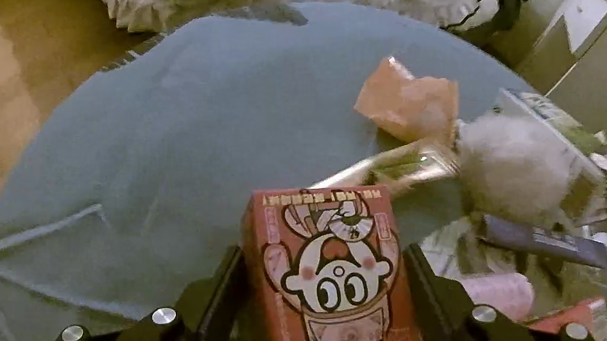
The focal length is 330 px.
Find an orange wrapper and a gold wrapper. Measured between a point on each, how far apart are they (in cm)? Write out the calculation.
Orange wrapper: pixel (407, 105), depth ≈ 17.8 cm
Gold wrapper: pixel (402, 161), depth ≈ 16.8 cm
Difference across the image ≈ 3.2 cm
Depth difference = 17.8 - 16.8 = 1.0 cm
Distance = √(difference across the image² + depth difference²) = √(3.2² + 1.0²) = 3.4 cm
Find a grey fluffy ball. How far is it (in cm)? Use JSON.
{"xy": [514, 167], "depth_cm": 14.7}
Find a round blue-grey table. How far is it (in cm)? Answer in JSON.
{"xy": [130, 156], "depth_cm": 12.6}
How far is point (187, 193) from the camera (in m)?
0.128
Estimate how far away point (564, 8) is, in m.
1.053
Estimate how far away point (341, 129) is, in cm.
18.1
